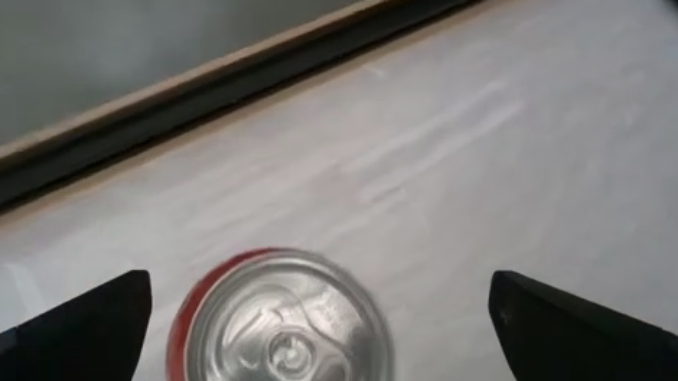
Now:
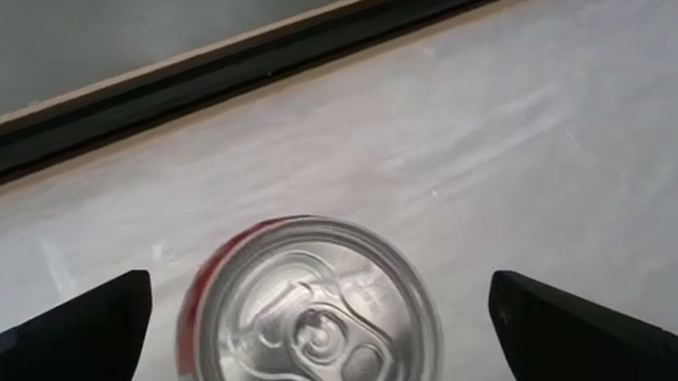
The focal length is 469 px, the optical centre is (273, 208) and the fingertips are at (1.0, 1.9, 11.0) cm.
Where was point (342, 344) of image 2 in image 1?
[310, 360]
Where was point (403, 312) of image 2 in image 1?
[360, 328]
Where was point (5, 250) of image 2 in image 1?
out of view
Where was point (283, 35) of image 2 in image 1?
[249, 64]
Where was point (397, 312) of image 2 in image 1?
[354, 328]
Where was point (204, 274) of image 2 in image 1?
[187, 308]
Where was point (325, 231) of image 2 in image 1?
[290, 262]
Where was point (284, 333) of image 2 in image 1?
[261, 355]
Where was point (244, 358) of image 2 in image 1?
[228, 379]
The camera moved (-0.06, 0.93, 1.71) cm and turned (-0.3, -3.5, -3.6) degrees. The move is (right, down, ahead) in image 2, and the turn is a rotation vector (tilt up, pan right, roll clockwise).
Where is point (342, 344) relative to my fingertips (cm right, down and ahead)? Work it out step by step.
Same point in image 1: (310, 360)
Lens distortion: small, but the point shifts too little to triangulate reliably
Estimated depth ≈ 10.2 cm
Right of the camera = (x − centre x) × depth ÷ focal length = (342 − 273) × 10.2 ÷ 469 = 1.5 cm
Down from the camera = (y − centre y) × depth ÷ focal length = (344 − 208) × 10.2 ÷ 469 = 3.0 cm
From the fingertips = (right, down, depth) − fingertips = (1.5, 3.0, 10.2) − (1.0, 1.9, 11.0) = (0.5, 1.1, -0.8) cm
If I closed now, would that point be between the fingertips? yes
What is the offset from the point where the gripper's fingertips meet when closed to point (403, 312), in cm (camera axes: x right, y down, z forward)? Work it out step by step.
Same point in image 1: (360, 328)
Lens distortion: small
With the camera's turn undone = (360, 328) rotated by (0.3, 3.5, 3.6) degrees = (382, 333)
Disparity in x = 382 − 403 = -21 px
Pixels from centre = 382 − 273 = 109 px
Depth = (focal length × move right − pixels from centre × move ahead) ÷ disparity = (469 × (-0.06) − 109 × 1.71) ÷ (-21) = (-28.14 − 186.39) ÷ (-21) = -214.53 ÷ (-21) = 10.2 cm
Right of the camera = (x − centre x) × depth ÷ focal length = (403 − 273) × 10.2 ÷ 469 = 2.8 cm
Down from the camera = (y − centre y) × depth ÷ focal length = (312 − 208) × 10.2 ÷ 469 = 2.3 cm
From the fingertips = (right, down, depth) − fingertips = (2.8, 2.3, 10.2) − (1.0, 1.9, 11.0) = (1.8, 0.4, -0.8) cm
If I closed now, would that point be between the fingertips? yes
